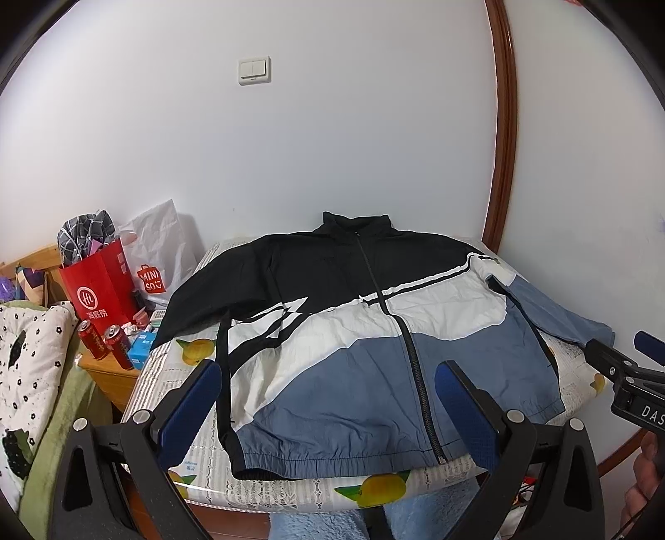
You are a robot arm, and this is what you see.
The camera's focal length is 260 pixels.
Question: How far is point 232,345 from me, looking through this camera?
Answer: 34.1 cm

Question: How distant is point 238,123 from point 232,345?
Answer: 63.9 cm

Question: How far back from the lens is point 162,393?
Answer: 31.0 cm

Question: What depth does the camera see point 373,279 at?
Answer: 58.9 cm

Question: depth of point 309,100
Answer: 59.7 cm

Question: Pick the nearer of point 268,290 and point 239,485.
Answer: Point 239,485

